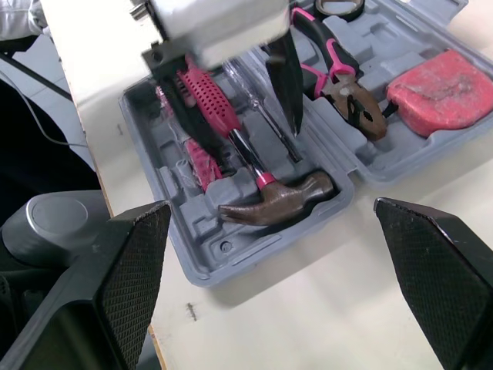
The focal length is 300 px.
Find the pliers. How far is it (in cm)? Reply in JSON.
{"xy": [355, 103], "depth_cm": 21.6}
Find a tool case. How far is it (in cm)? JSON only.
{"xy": [396, 35], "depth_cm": 24.5}
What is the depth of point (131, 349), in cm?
6.7
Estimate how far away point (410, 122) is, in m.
0.21
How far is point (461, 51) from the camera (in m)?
0.22
